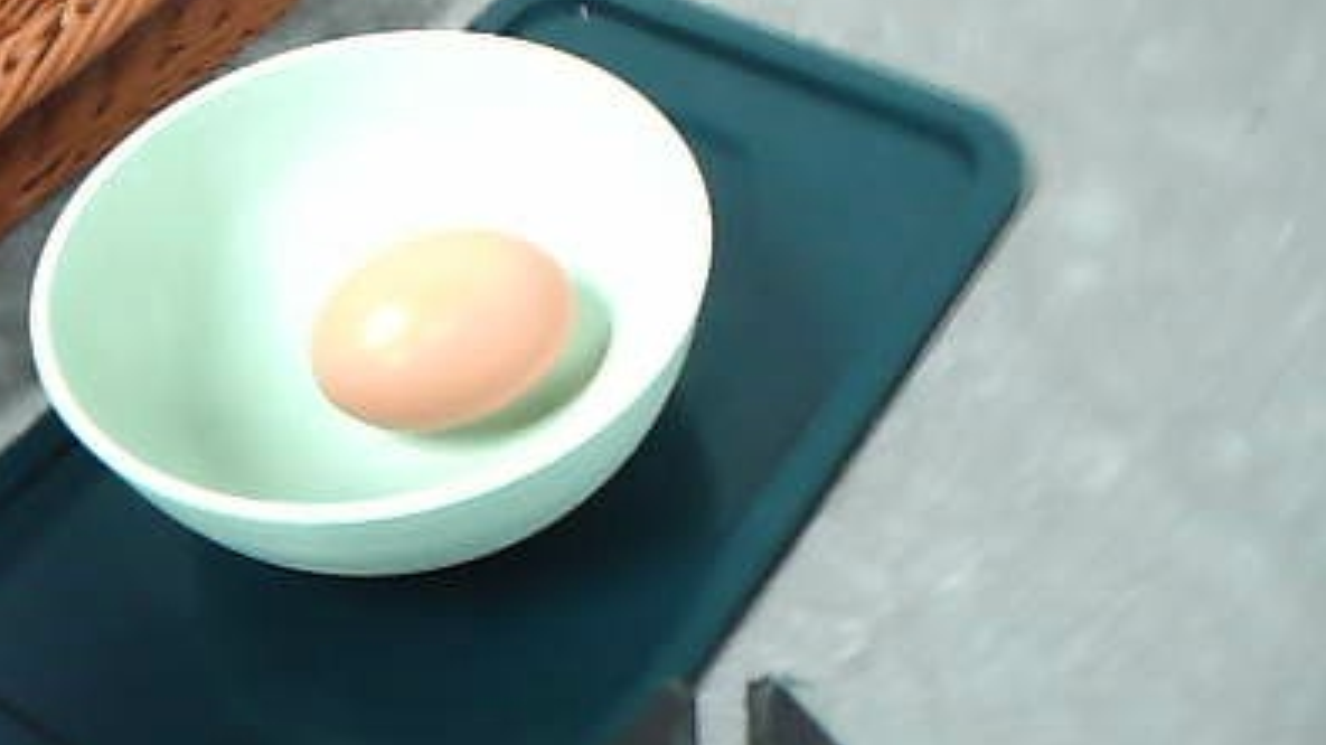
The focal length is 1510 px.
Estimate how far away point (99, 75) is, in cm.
38.6
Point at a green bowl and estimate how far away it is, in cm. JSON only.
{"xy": [193, 260], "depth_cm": 33.6}
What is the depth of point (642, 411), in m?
0.30
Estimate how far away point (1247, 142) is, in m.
0.41
